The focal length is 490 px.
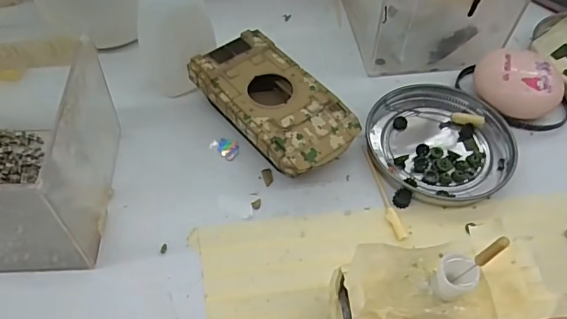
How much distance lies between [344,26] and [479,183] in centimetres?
14.2

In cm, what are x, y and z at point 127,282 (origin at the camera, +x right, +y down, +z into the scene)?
(-7.1, 5.6, 22.2)

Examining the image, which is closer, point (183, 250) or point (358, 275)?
point (358, 275)

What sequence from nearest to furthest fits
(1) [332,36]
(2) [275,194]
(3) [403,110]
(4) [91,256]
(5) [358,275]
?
(5) [358,275] → (4) [91,256] → (2) [275,194] → (3) [403,110] → (1) [332,36]

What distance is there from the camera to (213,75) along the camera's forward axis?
0.883 ft

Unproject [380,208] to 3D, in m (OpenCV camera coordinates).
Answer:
(0.049, 0.025, 0.247)

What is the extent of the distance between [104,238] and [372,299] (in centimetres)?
13.1

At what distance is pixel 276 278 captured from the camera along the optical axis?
0.739 ft

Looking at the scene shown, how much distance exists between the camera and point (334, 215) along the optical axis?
24.6cm

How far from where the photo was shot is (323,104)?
25.9cm

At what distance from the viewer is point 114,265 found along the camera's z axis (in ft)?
0.745

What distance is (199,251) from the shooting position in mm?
232

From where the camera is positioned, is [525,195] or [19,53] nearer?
[19,53]

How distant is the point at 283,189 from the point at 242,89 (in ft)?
0.192

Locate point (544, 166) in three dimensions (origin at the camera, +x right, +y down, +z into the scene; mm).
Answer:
(143, 4, 267)

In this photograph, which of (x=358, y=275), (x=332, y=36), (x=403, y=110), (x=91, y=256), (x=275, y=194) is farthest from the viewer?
(x=332, y=36)

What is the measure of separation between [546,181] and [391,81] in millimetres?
105

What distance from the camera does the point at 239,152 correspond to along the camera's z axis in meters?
0.268

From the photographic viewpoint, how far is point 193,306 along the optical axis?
21.7cm

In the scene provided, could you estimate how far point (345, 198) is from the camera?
0.827 ft

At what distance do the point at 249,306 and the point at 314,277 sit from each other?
0.032 meters

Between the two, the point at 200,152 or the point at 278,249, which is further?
the point at 200,152
